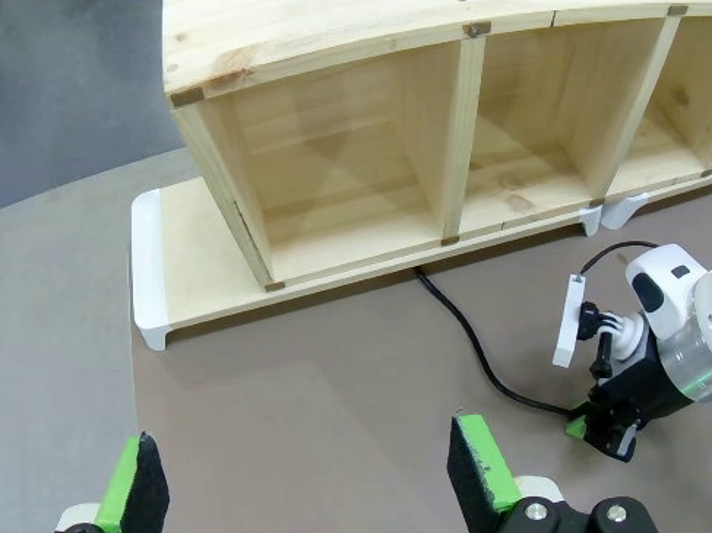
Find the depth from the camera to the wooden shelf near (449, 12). Around 32cm
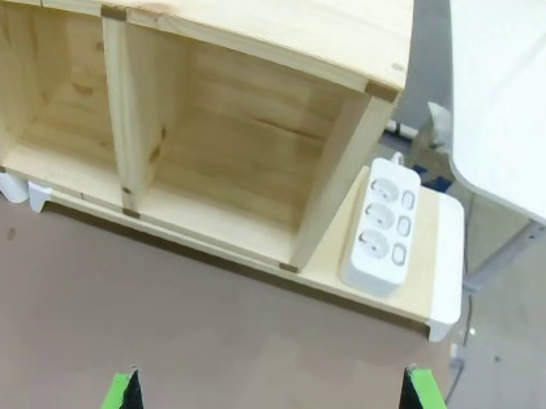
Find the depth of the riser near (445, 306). Around 55cm
